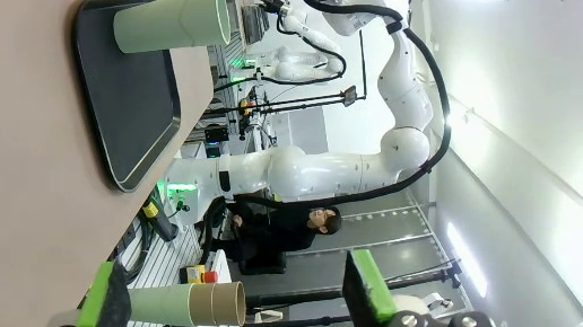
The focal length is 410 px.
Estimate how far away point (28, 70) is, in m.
0.365
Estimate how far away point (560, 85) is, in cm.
197.3
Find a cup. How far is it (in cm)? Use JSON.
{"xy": [193, 18], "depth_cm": 53.5}
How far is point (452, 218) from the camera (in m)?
3.769
